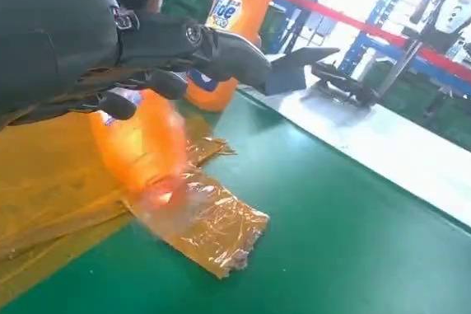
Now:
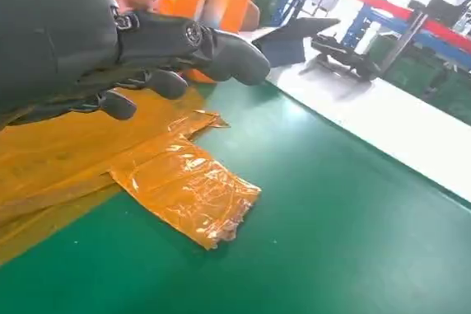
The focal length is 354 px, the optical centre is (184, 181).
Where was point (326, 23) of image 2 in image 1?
[326, 52]
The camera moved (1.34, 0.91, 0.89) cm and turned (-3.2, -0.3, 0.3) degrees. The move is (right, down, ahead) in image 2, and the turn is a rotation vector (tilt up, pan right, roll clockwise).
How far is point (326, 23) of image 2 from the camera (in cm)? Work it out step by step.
Same point in image 1: (326, 52)
Lens distortion: small
Without the rotation = (326, 52) rotated by (3.2, 0.3, -0.3) degrees = (331, 28)
Shift in x = 331 - 326 = 5 px, too small to triangulate
Estimated depth ≈ 83.1 cm
